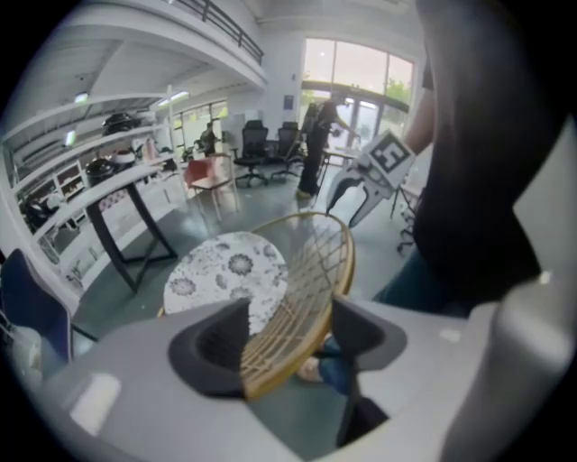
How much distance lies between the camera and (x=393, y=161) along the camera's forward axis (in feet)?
0.565

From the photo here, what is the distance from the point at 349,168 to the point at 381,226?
1.654 m

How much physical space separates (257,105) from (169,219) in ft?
10.868

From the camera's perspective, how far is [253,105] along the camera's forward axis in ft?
8.651

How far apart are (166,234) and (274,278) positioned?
1.506m

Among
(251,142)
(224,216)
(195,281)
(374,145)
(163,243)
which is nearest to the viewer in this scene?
(374,145)

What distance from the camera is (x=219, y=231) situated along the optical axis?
1283mm

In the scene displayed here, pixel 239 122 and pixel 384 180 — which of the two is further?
pixel 239 122

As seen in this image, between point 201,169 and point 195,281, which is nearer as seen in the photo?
point 195,281

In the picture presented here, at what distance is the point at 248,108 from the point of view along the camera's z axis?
2.698 m

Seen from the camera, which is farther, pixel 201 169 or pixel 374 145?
pixel 201 169

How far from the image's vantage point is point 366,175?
22.0 centimetres

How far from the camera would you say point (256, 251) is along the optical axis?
450 mm

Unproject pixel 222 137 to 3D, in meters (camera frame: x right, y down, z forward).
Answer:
(-1.751, -2.439, 2.999)

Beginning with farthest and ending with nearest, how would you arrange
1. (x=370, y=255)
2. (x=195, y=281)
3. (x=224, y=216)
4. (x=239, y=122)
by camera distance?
(x=239, y=122) → (x=224, y=216) → (x=370, y=255) → (x=195, y=281)

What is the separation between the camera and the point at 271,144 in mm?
3035

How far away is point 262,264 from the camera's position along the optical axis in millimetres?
409

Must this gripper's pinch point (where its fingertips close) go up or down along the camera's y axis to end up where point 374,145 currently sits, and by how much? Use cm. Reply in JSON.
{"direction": "up", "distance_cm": 19.2}

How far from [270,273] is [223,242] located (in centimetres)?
23.2

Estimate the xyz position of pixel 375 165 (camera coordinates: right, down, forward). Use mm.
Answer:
(146, -106, 191)

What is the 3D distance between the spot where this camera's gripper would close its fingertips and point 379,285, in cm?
114.6

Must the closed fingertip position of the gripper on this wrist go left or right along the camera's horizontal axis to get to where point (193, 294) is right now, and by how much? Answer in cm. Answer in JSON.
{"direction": "left", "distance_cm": 26.1}

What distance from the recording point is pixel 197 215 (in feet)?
4.837

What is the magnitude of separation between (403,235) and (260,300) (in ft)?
6.078

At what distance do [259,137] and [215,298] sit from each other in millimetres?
2420

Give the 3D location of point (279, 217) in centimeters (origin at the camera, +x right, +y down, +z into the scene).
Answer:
(-10.4, -13.9, 154.3)

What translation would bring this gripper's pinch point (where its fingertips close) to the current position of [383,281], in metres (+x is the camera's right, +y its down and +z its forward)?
(0.777, 0.375, 0.829)
